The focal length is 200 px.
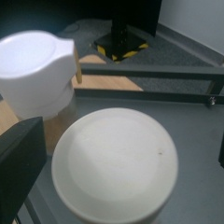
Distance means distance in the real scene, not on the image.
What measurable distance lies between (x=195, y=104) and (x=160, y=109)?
5.8cm

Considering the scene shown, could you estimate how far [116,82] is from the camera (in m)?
0.579

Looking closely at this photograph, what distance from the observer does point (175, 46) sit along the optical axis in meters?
1.779

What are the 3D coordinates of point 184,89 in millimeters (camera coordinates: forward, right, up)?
(1475, 529, 167)

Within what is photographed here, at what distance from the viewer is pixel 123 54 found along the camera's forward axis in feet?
5.582

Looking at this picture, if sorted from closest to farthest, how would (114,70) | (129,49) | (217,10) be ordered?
1. (114,70)
2. (217,10)
3. (129,49)

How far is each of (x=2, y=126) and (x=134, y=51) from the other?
143.5cm

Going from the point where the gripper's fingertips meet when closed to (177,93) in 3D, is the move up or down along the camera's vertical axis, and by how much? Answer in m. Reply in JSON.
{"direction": "up", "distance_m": 0.035}

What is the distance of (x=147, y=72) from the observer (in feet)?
1.177

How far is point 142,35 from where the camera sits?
1895mm

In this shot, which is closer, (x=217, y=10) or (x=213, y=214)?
(x=213, y=214)

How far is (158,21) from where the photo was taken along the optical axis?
72.36 inches

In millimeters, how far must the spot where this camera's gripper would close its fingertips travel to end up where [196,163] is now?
193

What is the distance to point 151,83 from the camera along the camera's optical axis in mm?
1538

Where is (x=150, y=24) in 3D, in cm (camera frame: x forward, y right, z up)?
(182.4, 35.1, 78.7)

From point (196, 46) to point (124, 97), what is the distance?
1592 millimetres

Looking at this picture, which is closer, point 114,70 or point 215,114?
point 215,114

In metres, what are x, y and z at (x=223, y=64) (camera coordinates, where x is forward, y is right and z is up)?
(1.596, 0.887, 0.375)

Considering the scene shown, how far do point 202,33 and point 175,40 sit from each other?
0.260 meters

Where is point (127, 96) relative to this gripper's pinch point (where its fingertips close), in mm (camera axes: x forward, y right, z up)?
(222, 15, 32)

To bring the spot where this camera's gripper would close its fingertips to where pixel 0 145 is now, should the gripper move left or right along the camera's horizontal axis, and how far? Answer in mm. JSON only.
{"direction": "left", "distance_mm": 49}

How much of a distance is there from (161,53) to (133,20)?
425 mm

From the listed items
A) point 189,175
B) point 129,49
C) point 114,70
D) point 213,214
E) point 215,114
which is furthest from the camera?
point 129,49

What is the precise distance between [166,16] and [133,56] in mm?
471

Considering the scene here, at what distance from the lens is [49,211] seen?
0.237 meters

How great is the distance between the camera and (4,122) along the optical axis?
50.9 centimetres
